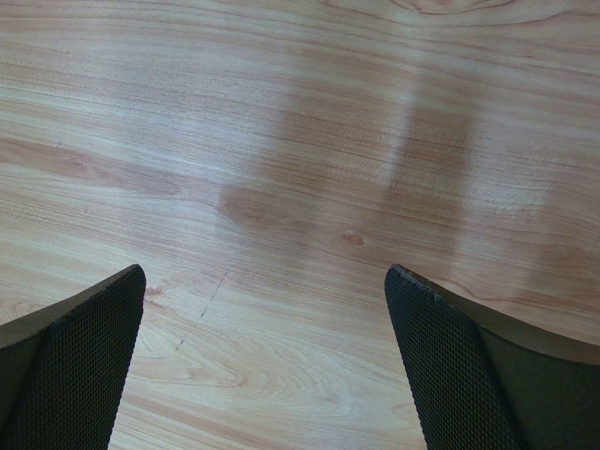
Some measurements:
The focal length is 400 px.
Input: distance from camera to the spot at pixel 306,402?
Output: about 21.4 cm
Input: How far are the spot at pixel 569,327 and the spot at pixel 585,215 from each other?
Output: about 5.0 cm
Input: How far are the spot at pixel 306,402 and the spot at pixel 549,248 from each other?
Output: about 13.6 cm
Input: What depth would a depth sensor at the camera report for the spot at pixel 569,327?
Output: about 18.0 cm
